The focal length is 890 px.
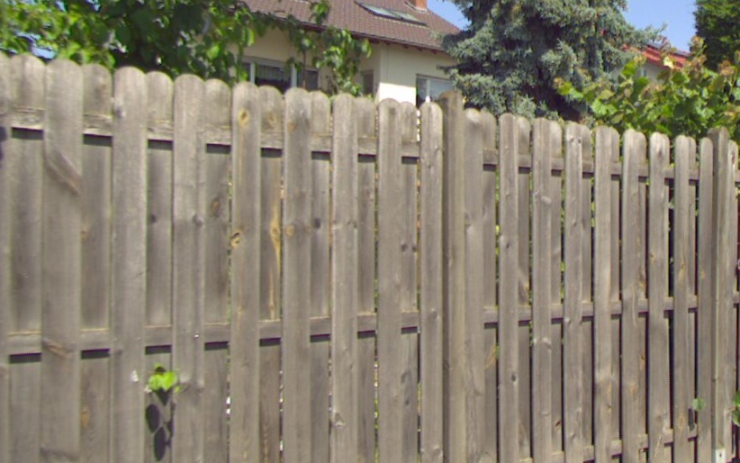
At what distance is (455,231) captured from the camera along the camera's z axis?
3823 mm

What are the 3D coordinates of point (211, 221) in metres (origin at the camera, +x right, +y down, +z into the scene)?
(-0.56, -0.03, 3.31)

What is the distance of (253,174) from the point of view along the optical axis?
11.0 ft

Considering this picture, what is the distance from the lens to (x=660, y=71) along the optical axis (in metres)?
5.56

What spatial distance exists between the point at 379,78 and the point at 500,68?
26.7 feet

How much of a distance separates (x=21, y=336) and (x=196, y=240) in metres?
0.64

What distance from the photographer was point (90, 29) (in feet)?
12.1

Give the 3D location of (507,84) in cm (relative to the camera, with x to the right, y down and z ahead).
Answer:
(358, -366, 2286)

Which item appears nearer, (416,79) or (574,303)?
(574,303)

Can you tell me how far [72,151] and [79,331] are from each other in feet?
1.84

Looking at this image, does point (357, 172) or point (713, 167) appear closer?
point (357, 172)

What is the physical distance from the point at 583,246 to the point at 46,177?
243 cm

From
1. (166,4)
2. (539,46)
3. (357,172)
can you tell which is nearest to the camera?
(357,172)

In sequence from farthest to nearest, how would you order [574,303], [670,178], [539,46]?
1. [539,46]
2. [670,178]
3. [574,303]

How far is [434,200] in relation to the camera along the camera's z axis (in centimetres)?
378

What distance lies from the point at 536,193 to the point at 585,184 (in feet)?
1.16

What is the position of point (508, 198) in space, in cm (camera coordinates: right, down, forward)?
(64, -15, 402)

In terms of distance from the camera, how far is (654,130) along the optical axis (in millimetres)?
5194

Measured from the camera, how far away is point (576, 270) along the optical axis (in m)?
4.23

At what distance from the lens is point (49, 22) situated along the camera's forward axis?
3327mm

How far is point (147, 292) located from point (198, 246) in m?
0.23

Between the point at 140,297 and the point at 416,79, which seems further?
the point at 416,79

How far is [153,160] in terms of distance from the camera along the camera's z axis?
3197mm
